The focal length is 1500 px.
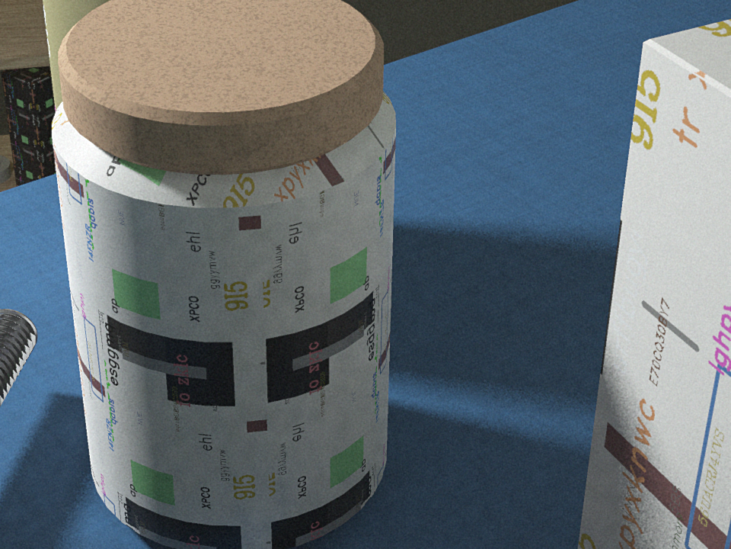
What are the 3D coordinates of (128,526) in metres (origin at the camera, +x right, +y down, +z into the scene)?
(-0.060, 0.064, 0.383)

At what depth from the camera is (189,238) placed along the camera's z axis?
32.2cm

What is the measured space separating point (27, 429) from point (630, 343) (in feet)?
0.642

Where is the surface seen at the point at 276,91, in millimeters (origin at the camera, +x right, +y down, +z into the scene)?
(-19, -39, 318)

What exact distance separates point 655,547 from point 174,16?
0.161 metres

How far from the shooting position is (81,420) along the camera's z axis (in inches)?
16.79

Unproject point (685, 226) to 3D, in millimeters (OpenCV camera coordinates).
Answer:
(58, -9, 273)

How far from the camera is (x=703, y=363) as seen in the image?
279mm

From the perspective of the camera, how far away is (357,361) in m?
0.360

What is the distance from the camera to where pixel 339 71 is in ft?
1.071

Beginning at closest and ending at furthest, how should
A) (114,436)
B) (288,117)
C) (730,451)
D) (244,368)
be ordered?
(730,451) → (288,117) → (244,368) → (114,436)

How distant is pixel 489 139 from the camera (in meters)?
0.565

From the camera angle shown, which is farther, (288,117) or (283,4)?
(283,4)

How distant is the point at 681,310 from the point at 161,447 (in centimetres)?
13.7

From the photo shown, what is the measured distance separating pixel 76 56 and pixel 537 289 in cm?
20.1

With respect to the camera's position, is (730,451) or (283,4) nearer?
(730,451)

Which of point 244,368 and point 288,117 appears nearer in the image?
point 288,117

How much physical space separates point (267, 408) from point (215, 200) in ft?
0.189

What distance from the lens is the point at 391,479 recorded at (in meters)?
0.408

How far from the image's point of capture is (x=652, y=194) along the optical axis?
0.279 meters

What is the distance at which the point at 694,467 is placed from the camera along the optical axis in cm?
29.0

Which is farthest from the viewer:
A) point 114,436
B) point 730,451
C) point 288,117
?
point 114,436

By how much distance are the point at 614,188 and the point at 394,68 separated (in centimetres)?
12.1
